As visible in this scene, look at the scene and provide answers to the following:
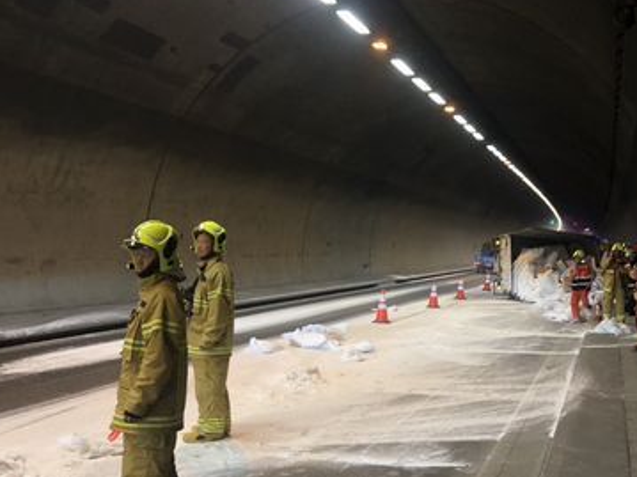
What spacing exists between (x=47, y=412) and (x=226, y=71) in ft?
32.2

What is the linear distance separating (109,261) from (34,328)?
3999mm

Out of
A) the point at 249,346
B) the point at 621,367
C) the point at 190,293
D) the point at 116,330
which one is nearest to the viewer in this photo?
the point at 190,293

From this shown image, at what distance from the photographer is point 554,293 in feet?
64.2

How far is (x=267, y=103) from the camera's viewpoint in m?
17.9

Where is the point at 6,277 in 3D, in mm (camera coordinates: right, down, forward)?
(-6280, 809, 14944)

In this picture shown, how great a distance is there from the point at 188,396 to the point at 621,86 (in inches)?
319

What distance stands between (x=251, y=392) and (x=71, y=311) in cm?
920

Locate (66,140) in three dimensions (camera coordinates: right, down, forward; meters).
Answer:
(-5.02, -1.95, 14.81)

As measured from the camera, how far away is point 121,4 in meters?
12.3

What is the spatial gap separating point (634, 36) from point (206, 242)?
18.6 feet

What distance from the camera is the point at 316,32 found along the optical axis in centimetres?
1518

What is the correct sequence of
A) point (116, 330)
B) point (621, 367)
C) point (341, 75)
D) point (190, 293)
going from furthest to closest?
point (341, 75) → point (116, 330) → point (621, 367) → point (190, 293)

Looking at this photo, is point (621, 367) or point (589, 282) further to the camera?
point (589, 282)

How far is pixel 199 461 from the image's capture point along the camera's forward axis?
586cm

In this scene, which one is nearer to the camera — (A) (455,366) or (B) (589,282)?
(A) (455,366)

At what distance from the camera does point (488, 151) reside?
2893 centimetres

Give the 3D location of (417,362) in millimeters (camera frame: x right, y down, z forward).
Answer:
(1483, 1848, 10278)

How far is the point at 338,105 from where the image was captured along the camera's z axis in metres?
19.8

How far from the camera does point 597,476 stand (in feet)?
16.6

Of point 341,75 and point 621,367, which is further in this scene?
point 341,75

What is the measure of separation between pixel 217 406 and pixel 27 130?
371 inches

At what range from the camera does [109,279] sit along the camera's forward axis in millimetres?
17604
